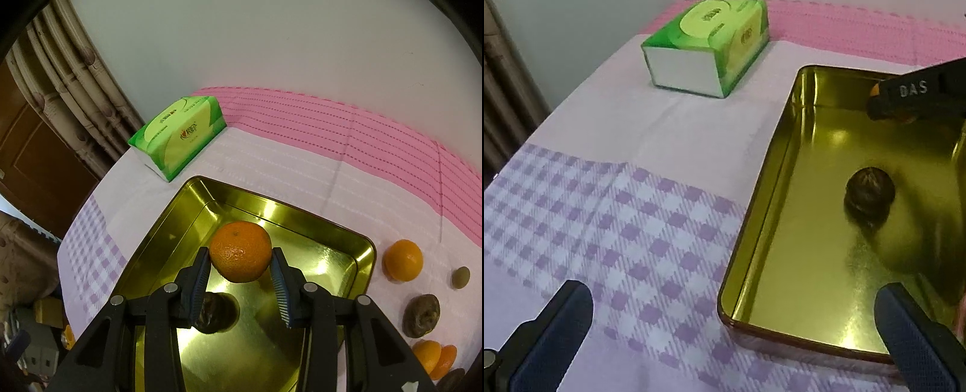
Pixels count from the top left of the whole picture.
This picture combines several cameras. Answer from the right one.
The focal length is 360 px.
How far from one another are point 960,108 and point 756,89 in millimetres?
255

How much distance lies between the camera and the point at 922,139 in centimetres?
29.0

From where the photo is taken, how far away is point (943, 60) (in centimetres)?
36.5

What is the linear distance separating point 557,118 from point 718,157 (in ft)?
0.755

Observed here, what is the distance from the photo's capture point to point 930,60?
14.39 inches

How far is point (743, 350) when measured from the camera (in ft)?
0.689

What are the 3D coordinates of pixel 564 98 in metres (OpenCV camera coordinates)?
(-0.516, -0.308, 1.022)

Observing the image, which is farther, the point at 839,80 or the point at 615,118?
the point at 615,118

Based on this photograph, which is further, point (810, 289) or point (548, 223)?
point (548, 223)

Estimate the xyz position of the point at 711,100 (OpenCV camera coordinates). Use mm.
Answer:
(-15, -101, 367)

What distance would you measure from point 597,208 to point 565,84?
0.840m

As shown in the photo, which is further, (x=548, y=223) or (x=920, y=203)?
(x=548, y=223)

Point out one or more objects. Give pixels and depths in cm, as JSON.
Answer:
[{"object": "checked cloth", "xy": [593, 208], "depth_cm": 30.0}]

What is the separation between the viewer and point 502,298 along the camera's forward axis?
259 millimetres

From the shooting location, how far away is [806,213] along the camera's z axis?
0.871ft

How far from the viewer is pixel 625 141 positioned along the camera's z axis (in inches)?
13.76

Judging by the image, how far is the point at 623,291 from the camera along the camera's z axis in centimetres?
24.3

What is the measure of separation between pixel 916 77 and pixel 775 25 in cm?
35.9
